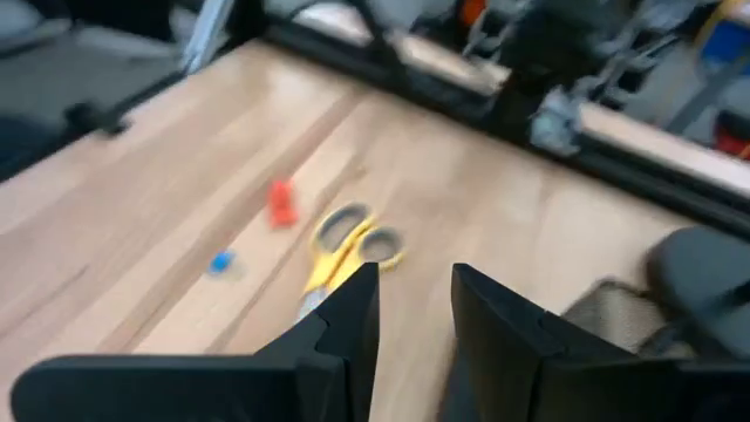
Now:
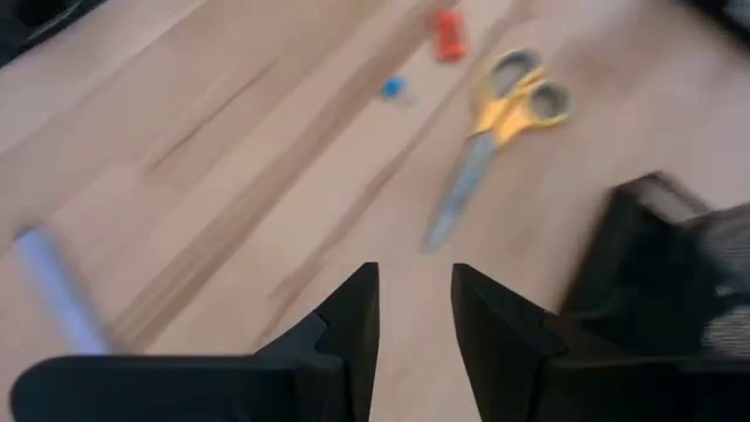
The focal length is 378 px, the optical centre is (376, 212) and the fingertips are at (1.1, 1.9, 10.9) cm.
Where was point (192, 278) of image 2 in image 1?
out of view
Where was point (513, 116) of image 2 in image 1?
[345, 266]
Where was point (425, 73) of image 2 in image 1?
[258, 241]
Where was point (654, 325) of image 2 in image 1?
out of view
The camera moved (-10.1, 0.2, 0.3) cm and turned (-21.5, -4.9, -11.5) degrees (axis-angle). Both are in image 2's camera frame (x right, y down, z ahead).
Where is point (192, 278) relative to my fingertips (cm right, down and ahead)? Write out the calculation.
In image 1: out of view, so can't triangulate
Estimated depth: about 22.2 cm
Right of the camera = (x - centre x) * depth / focal length = (192 - 376) * 22.2 / 378 = -10.8 cm
Down from the camera = (y - centre y) * depth / focal length = (278 - 212) * 22.2 / 378 = 3.9 cm
From the fingertips = (right, down, depth) - fingertips = (-10.8, 3.9, 22.2) - (1.1, 1.9, 10.9) = (-11.9, 2.0, 11.3) cm
Between the fingers? no
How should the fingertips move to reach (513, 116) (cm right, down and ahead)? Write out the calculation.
In image 1: (345, 266)
Lens distortion: small
Without the rotation = (345, 266) rotated by (21.5, 4.9, 11.5) degrees = (382, 119)
Shift in x = 382 - 513 = -131 px
Pixels from centre = 382 - 376 = 6 px
Depth = (focal length * move right - pixels from centre * move ahead) / shift = (378 * (-10.1) - 6 * 0.3) / (-131) = (-3817.8 - 1.8) / (-131) = -3819.6 / (-131) = 29.2 cm
Right of the camera = (x - centre x) * depth / focal length = (513 - 376) * 29.2 / 378 = 10.6 cm
Down from the camera = (y - centre y) * depth / focal length = (116 - 212) * 29.2 / 378 = -7.4 cm
From the fingertips = (right, down, depth) - fingertips = (10.6, -7.4, 29.2) - (1.1, 1.9, 10.9) = (9.5, -9.3, 18.3) cm
Between the fingers? no
